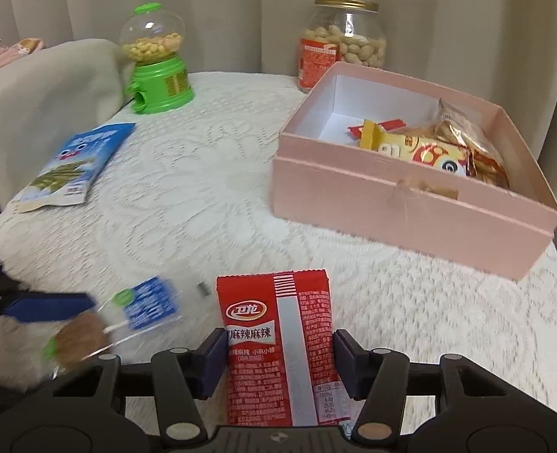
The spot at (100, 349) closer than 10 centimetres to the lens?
No.
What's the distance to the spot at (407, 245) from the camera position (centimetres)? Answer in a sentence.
The distance from the camera to the spot at (407, 245) is 21.6 centimetres.
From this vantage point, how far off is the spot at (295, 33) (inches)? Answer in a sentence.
The distance between the lens and the spot at (295, 33) is 17.2 inches.
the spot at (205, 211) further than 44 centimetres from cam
No.
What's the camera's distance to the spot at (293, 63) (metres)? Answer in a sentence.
Measured from the camera, the spot at (293, 63) is 0.473 metres away.
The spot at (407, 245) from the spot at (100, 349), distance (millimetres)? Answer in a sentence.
The distance from the spot at (407, 245) to the spot at (100, 349) is 208 millimetres.
